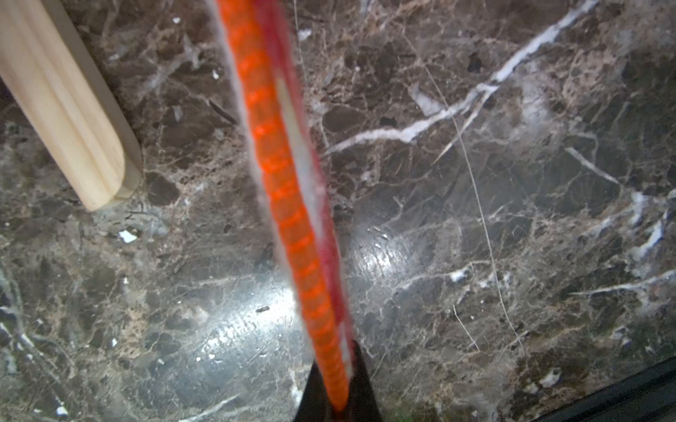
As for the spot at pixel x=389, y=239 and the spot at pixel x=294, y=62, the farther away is the spot at pixel x=389, y=239.
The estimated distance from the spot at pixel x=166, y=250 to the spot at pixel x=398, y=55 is 15 centimeters.
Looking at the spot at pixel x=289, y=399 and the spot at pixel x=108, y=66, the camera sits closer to the spot at pixel x=108, y=66.
